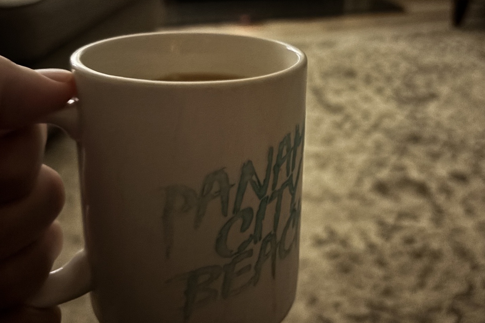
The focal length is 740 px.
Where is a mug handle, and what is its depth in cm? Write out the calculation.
Pixel: (78, 263)
Endpoints: (64, 302), (73, 98)
Apparent span = sqrt((73 - 64)**2 + (302 - 98)**2) = 204 px
Physical span ~ 7.2 cm
Distance = focal length * physical span / apparent span = 740 * 7.2 / 204 = 26.1 cm
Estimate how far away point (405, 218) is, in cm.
37.5
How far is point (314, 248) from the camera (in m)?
0.355
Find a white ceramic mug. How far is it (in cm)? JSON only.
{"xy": [186, 187], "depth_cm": 24.9}
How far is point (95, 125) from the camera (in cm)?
25.2
